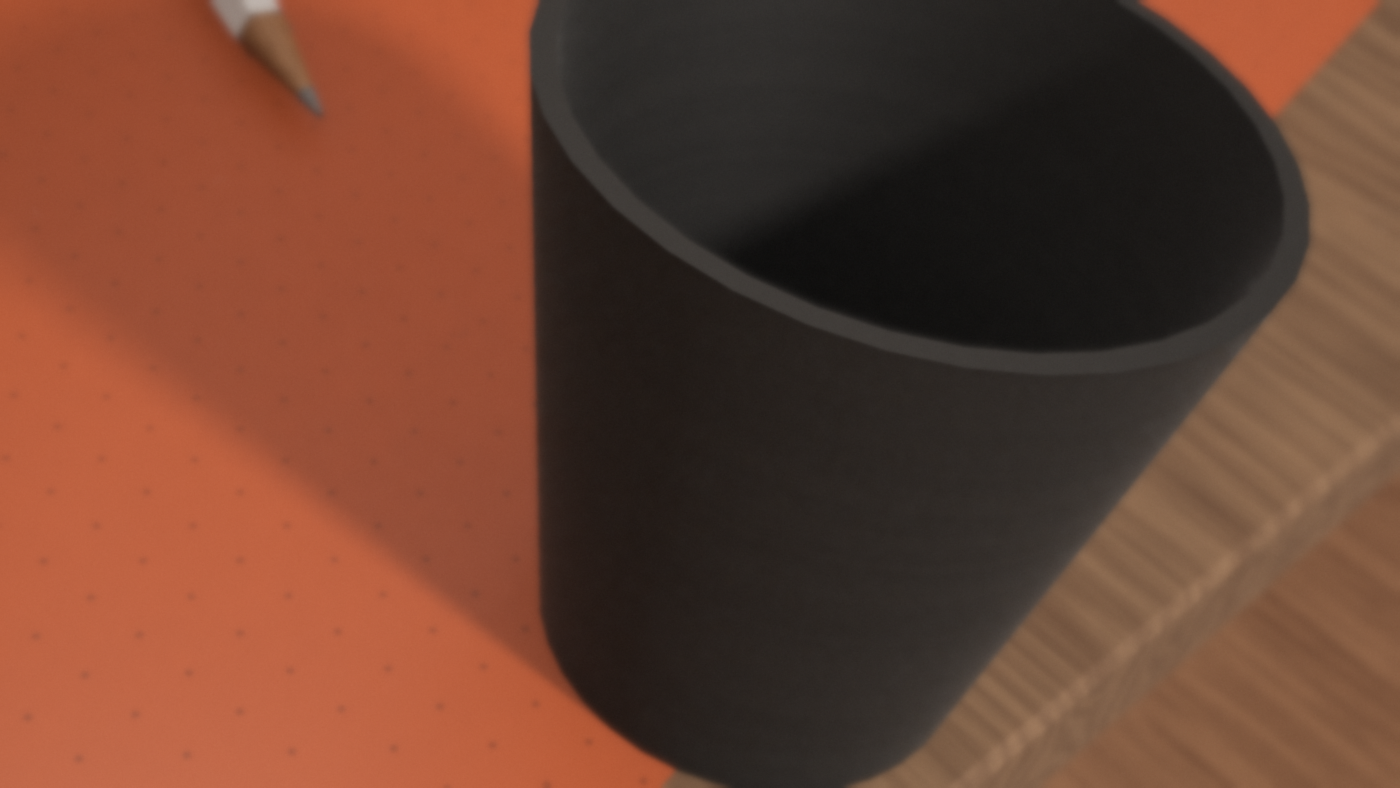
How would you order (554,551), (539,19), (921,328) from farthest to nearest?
(921,328) → (554,551) → (539,19)

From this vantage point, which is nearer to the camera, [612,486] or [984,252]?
[612,486]

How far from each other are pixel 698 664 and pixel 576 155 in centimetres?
6.7

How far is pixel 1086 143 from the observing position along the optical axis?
22.9cm

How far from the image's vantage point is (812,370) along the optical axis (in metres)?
0.17

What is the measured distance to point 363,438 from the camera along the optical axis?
0.26 meters

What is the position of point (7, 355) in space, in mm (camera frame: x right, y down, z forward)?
(-100, -6, 261)

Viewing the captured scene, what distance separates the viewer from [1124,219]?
0.23 metres

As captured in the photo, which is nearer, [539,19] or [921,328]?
[539,19]

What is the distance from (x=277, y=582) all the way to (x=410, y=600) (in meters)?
0.02

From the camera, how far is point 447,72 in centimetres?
33.5

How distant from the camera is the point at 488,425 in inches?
10.64

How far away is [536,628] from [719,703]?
37 millimetres

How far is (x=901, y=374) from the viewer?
16.6 centimetres

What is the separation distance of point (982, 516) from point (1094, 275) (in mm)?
58

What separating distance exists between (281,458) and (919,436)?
11.7 centimetres

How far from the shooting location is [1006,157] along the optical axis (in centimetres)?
23.7

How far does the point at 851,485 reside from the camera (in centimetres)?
18.0

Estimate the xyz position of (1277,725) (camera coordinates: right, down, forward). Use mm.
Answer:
(418, 240, 1306)

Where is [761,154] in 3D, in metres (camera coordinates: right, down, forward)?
(0.008, -0.032, 0.242)

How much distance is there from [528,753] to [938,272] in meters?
0.09

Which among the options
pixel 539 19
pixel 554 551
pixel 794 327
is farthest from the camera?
pixel 554 551
